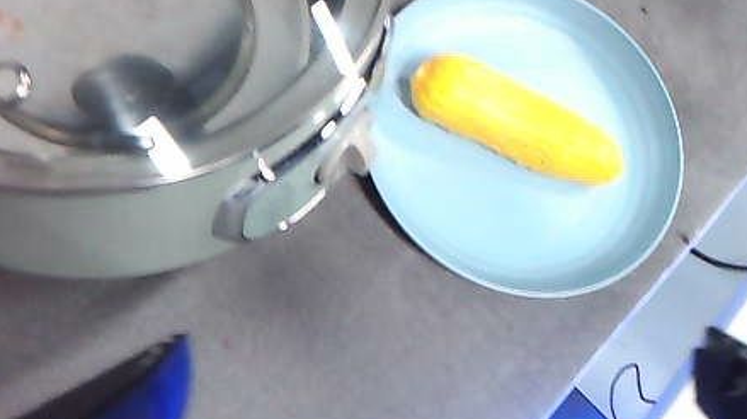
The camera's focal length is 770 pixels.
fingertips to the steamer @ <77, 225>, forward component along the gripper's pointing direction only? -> About 14.5 centimeters, forward only.
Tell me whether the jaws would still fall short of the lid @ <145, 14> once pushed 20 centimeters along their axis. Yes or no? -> Yes.
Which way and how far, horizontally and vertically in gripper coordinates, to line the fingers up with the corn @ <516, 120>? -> The in-plane displacement from the gripper axis to the corn @ <516, 120> amounts to 4.0 centimeters to the right and 3.6 centimeters down.
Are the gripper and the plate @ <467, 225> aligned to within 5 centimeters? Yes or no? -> No.
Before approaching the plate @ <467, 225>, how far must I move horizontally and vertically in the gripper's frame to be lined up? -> Aligning the claw with the plate @ <467, 225> in the end effector's frame takes 1.3 centimeters to the right and 9.3 centimeters down.
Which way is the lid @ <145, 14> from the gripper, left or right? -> I'd say left.
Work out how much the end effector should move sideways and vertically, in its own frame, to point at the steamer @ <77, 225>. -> Go 13.3 centimeters to the left and 3.5 centimeters down.
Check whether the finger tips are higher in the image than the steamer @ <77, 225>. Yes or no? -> No.
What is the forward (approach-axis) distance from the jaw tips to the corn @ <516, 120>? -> The corn @ <516, 120> is 30.2 centimeters ahead.
